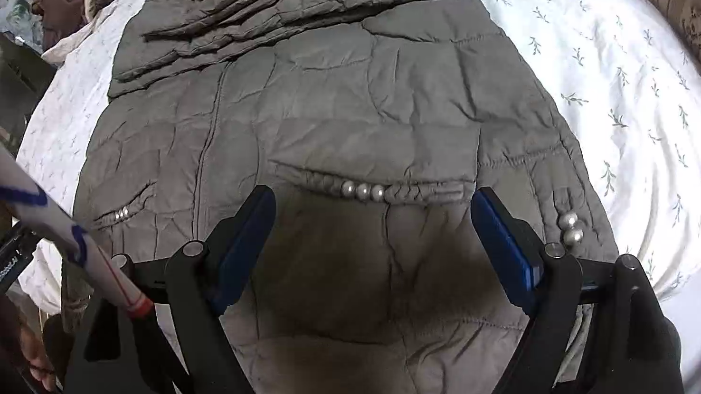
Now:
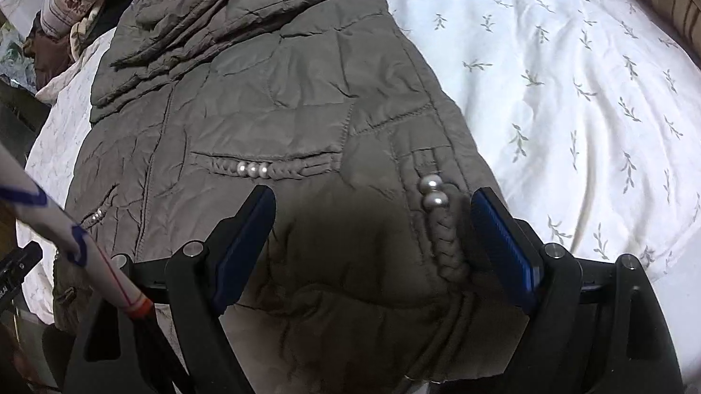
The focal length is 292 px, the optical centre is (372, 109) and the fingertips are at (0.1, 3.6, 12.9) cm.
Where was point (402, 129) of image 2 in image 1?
[540, 165]
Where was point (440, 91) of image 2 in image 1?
[567, 129]
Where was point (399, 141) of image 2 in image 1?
[538, 177]
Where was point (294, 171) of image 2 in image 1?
[419, 197]
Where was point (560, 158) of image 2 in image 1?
[638, 196]
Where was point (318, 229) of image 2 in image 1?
[455, 261]
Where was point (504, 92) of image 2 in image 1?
[595, 128]
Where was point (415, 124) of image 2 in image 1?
[552, 161]
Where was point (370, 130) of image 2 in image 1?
[505, 162]
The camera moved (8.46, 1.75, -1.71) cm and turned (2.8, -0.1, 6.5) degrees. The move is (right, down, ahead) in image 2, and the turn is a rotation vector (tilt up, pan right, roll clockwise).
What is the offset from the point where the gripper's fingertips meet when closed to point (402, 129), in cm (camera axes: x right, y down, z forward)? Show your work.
In image 1: (540, 165)
Lens distortion: too large to triangulate
Depth by eye ≈ 16.2 cm
Right of the camera = (x − centre x) × depth ÷ focal length = (402 − 372) × 16.2 ÷ 292 = 1.7 cm
Down from the camera = (y − centre y) × depth ÷ focal length = (129 − 109) × 16.2 ÷ 292 = 1.1 cm
From the fingertips = (right, down, depth) − fingertips = (1.7, 1.1, 16.2) − (0.1, 3.6, 12.9) = (1.6, -2.5, 3.3) cm
Would the fingertips close on that exact spot? no
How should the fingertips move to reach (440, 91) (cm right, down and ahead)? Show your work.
In image 1: (567, 129)
Lens distortion: too large to triangulate
Depth by eye ≈ 17.2 cm
Right of the camera = (x − centre x) × depth ÷ focal length = (440 − 372) × 17.2 ÷ 292 = 4.0 cm
Down from the camera = (y − centre y) × depth ÷ focal length = (91 − 109) × 17.2 ÷ 292 = -1.1 cm
From the fingertips = (right, down, depth) − fingertips = (4.0, -1.1, 17.2) − (0.1, 3.6, 12.9) = (3.9, -4.7, 4.3) cm
Would the fingertips close on that exact spot? no
